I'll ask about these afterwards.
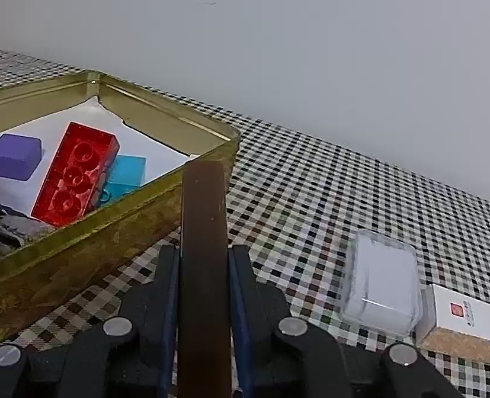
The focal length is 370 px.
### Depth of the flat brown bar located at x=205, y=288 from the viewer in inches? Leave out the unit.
4.1

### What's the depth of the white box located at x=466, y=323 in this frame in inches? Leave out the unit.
8.0

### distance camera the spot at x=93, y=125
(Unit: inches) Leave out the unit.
13.4

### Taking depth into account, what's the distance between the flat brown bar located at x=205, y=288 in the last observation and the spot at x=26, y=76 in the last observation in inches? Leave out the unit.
20.2

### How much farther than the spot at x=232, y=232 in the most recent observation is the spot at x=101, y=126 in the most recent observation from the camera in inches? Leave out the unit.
2.6

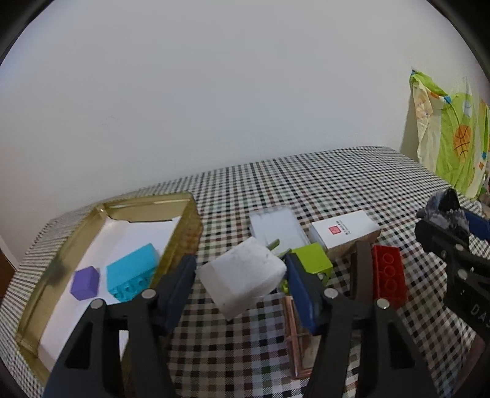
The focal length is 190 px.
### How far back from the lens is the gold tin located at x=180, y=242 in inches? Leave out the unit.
7.5

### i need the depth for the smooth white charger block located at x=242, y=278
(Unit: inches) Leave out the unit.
4.2

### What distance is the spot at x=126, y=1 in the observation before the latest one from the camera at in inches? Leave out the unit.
17.7

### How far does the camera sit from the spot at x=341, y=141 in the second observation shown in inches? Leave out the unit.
17.0

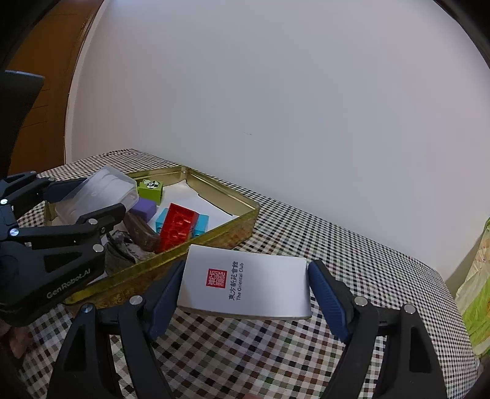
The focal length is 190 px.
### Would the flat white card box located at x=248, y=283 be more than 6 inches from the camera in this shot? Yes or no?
No.

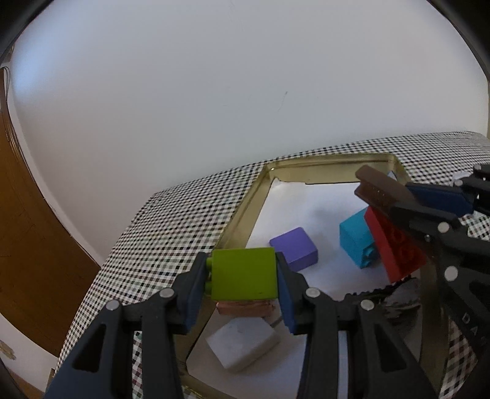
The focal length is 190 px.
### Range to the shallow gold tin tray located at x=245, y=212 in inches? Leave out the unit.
8.4

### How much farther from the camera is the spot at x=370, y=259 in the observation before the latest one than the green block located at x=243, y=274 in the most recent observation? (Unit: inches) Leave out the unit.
12.6

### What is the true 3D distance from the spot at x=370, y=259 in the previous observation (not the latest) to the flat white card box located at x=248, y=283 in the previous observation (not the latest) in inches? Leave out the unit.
18.5

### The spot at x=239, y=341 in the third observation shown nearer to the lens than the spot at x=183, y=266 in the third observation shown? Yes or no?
No.

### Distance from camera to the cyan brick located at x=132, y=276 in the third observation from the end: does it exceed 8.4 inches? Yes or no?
No.

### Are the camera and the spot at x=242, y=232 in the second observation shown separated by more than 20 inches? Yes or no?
No.

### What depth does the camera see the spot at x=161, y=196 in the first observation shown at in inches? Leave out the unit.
8.3

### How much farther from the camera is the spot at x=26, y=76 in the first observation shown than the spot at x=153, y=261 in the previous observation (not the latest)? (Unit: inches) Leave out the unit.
11.3

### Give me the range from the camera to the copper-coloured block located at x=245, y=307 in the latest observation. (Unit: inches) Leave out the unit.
5.1

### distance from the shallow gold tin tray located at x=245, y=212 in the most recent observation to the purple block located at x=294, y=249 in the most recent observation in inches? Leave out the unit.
3.0

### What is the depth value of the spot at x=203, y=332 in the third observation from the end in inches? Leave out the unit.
5.4

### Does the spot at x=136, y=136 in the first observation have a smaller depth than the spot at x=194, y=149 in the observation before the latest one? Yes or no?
Yes.

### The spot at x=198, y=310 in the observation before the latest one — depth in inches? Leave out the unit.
3.7

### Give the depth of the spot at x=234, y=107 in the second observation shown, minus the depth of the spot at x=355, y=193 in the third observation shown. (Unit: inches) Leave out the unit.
-3.5

